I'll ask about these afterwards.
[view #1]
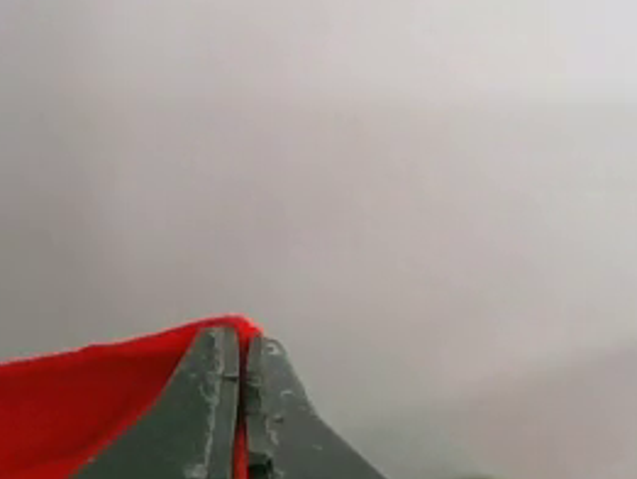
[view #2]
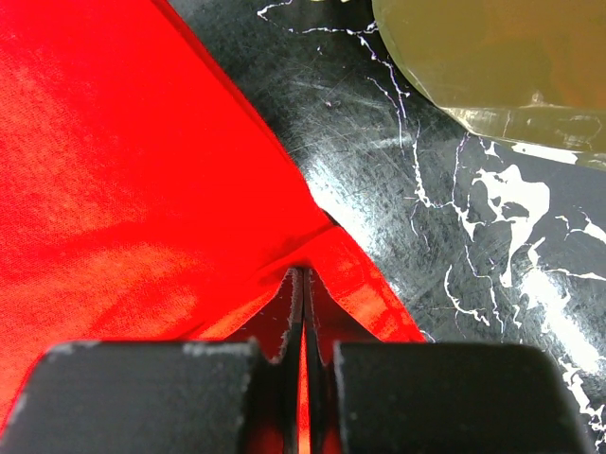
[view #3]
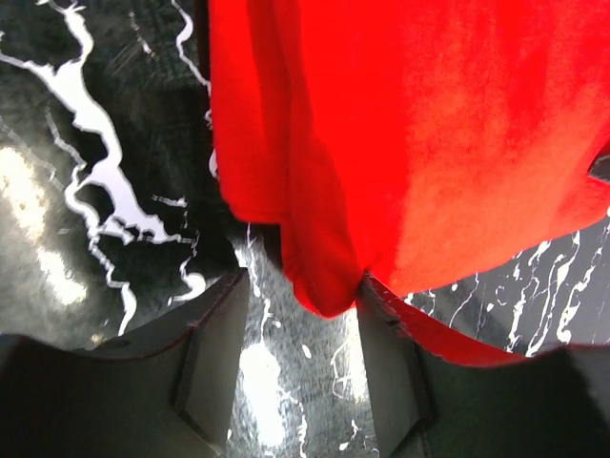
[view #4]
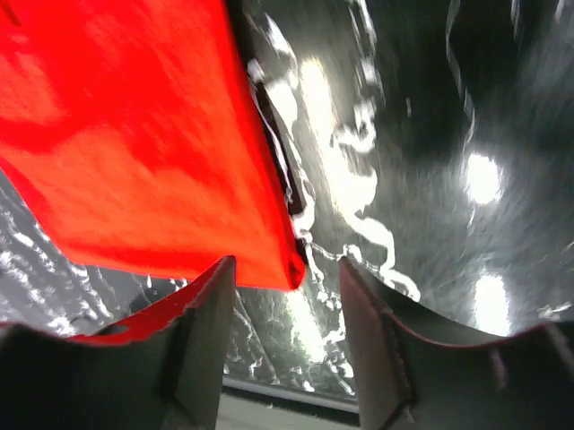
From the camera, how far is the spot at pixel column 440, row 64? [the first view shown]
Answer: Maybe 68.0 centimetres.
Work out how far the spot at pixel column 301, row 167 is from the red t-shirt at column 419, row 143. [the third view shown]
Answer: About 5.4 centimetres apart.
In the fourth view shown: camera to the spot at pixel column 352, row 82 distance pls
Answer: The camera is 16.0 centimetres from the spot at pixel column 352, row 82.
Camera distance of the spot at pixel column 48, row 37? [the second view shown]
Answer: The spot at pixel column 48, row 37 sits about 11.7 centimetres away.
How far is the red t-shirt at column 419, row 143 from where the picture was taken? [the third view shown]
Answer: 15.4 centimetres.
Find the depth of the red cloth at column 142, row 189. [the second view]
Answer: 13.4 centimetres.
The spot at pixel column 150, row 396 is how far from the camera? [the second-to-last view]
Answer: 5.6 centimetres or so.
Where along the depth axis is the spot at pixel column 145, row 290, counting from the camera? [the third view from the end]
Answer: 14.4 centimetres from the camera.
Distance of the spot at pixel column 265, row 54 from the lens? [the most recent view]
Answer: It's 16.9 centimetres away.
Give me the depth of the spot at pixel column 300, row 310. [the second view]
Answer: About 10.3 centimetres from the camera.
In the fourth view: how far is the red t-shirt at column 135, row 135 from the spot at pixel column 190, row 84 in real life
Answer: approx 5.1 centimetres
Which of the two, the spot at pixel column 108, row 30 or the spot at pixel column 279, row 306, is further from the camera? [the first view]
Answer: I think the spot at pixel column 279, row 306.
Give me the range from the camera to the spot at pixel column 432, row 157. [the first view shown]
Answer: Roughly 73.7 centimetres.
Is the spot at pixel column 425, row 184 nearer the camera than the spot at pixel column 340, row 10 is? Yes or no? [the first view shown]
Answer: no
